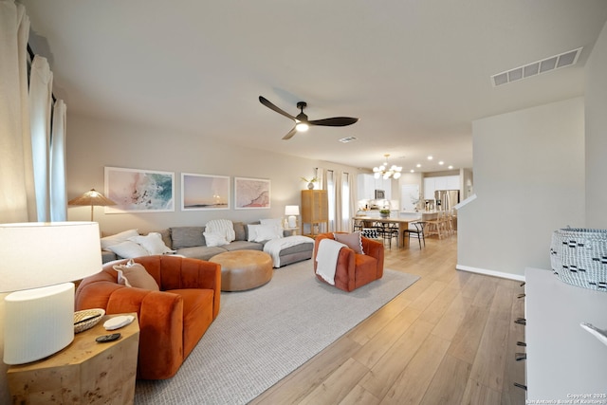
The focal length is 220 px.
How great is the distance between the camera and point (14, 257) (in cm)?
87

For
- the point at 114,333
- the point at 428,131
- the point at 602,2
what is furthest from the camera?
the point at 428,131

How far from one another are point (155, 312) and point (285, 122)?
309 centimetres

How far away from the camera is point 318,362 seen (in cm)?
174

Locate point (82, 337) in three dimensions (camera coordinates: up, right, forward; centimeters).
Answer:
(-72, -118, 114)

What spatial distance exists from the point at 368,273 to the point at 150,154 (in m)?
4.32

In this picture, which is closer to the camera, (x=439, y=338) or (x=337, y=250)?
(x=439, y=338)

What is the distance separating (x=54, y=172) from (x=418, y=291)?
4.92 metres

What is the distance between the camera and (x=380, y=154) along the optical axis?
6.15m

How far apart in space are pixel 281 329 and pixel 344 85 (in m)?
2.77

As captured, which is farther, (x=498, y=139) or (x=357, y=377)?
(x=498, y=139)

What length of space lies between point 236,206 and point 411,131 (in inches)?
160

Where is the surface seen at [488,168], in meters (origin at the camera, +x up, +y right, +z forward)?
(0.56, 3.07, 3.56)

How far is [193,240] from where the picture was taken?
13.4ft

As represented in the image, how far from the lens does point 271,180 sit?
581 centimetres

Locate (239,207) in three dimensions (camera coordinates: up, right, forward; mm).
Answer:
(-113, -1531, 5148)

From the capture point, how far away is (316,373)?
164cm

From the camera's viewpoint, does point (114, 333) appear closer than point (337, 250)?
Yes

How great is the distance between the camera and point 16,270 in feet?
2.85

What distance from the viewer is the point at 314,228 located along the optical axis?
6.59 metres

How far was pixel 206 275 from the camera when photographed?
2.29m

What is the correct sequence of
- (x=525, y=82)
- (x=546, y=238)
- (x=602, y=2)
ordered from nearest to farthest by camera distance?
(x=602, y=2), (x=525, y=82), (x=546, y=238)

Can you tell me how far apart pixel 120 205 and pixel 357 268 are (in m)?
4.02
